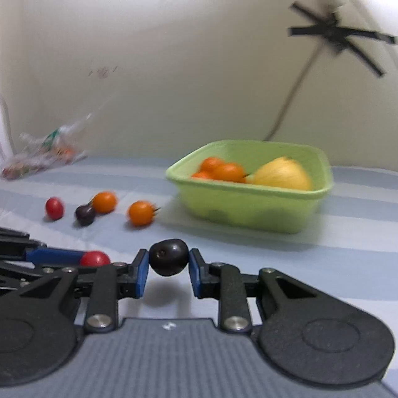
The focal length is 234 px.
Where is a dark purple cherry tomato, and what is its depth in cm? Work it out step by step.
Position in the image: (168, 257)
Opposite edges: (168, 239), (168, 276)
Size in the image = 276 − 239 = 37 px
Actual size ≈ 2.4 cm
Depth = focal length × actual size ÷ size in the image = 234 × 2.4 ÷ 37 = 15.2 cm
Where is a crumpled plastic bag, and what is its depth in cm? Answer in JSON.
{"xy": [45, 153], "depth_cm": 58.8}
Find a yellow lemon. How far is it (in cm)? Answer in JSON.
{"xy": [282, 174], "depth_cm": 20.4}
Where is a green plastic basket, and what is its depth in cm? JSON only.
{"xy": [251, 205], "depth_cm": 21.2}
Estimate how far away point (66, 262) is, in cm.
17.3
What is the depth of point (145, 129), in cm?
52.0
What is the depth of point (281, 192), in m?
0.183
